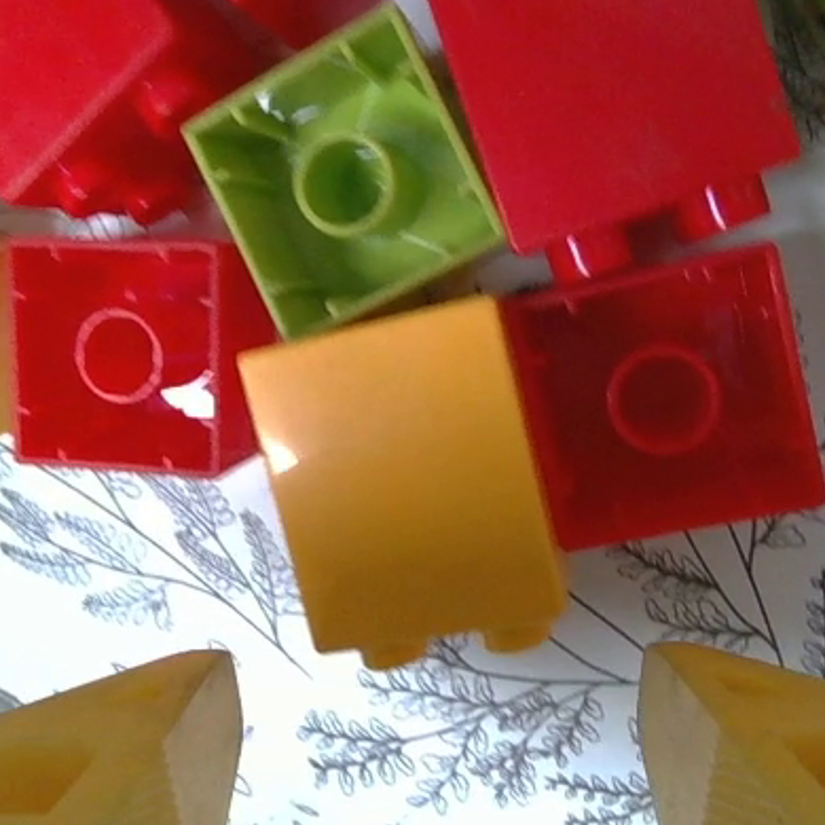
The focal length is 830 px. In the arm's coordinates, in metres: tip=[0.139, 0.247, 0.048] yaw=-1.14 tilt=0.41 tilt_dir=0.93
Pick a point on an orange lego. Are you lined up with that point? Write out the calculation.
Orange lego: pixel (402, 477)
Spot straight below the gripper: (447, 665)
Gap right in the image ≈ -0.004 m
Gap up in the image ≈ 0.023 m
Image right, in the arm's axes = (cos(yaw), sin(yaw)) = (cos(-1.14), sin(-1.14)) = (0.418, -0.909)
Image up, in the arm's axes = (-sin(yaw), cos(yaw)) = (0.909, 0.418)
Move = gap right * image right + gap up * image up = -0.004 * (0.418, -0.909) + 0.023 * (0.909, 0.418) = (0.019, 0.013) m
Goal = tip + move = (0.139, 0.247) + (0.019, 0.013) = (0.158, 0.260) m
Length of the move = sqrt(0.019^2 + 0.013^2) = 0.023 m
Lined up (within 0.02 m)? 0.023 >= 0.02, so no
